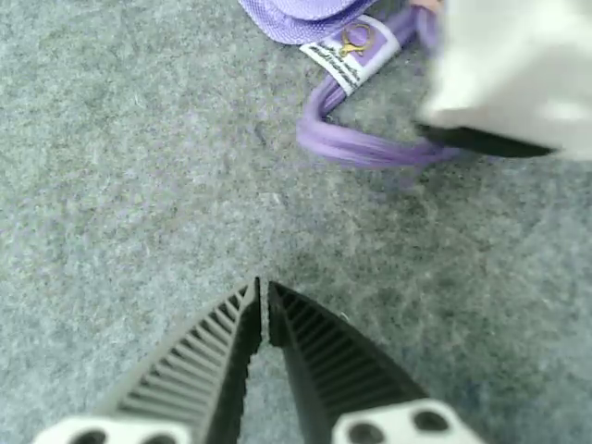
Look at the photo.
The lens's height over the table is 15.3 centimetres.
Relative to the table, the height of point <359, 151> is 1.6 centimetres.
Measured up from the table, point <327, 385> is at 6.0 centimetres.
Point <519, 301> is 0.0 centimetres above the table.
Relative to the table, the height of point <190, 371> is 6.1 centimetres.
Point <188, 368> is 6.0 centimetres above the table.
